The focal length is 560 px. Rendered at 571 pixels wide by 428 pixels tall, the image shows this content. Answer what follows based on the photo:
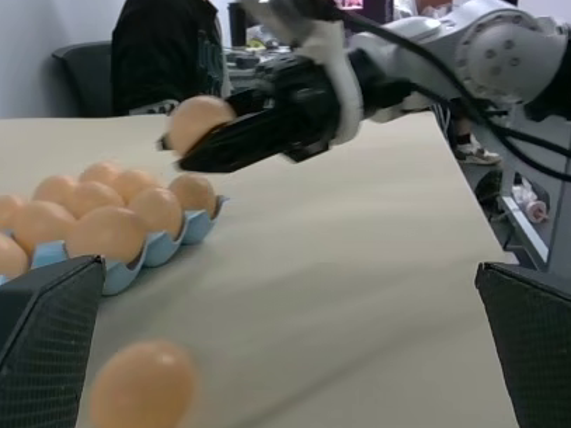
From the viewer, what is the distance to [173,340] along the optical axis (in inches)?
11.38

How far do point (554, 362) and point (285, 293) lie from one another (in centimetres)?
25.7

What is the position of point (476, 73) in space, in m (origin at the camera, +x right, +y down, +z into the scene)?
(0.120, -0.089, 0.361)

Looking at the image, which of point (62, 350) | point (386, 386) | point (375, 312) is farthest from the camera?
point (375, 312)

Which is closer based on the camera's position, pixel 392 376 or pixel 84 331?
pixel 84 331

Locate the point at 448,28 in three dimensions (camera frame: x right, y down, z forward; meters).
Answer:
(0.102, -0.117, 0.361)

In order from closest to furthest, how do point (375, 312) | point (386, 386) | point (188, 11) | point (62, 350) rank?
point (62, 350) < point (386, 386) < point (375, 312) < point (188, 11)

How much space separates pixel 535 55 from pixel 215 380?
0.278 meters

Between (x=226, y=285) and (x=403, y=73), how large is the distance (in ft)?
0.583

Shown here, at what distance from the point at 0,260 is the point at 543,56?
34.7 centimetres

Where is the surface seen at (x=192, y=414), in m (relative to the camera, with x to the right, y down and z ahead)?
(-0.040, 0.086, 0.231)

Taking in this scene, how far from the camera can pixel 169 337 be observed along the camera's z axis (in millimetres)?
291

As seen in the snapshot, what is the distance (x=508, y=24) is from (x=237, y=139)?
0.182m

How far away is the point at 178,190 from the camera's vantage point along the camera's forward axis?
0.388m

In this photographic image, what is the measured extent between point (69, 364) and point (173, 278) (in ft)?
0.919

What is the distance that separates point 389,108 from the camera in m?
0.382

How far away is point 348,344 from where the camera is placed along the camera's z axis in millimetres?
281

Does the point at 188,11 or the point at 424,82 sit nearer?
the point at 424,82

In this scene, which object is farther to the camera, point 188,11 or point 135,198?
point 188,11

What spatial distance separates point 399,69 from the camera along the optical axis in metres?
0.365

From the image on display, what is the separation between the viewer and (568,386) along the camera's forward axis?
0.250 ft

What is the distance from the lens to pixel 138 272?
0.364 meters

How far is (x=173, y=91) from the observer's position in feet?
3.519
